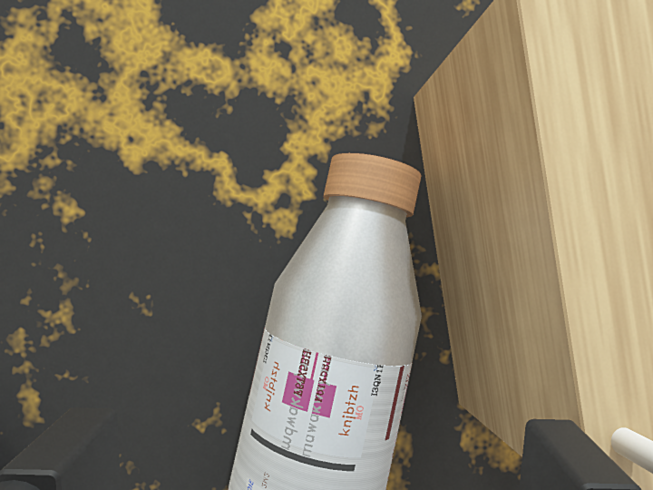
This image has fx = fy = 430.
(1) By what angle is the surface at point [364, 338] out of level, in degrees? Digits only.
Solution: 8
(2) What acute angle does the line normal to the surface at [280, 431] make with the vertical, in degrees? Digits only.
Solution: 33
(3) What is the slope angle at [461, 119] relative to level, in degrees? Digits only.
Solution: 90
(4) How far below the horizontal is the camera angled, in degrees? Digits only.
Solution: 84
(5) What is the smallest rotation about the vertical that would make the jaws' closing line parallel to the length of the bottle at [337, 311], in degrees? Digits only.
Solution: 79
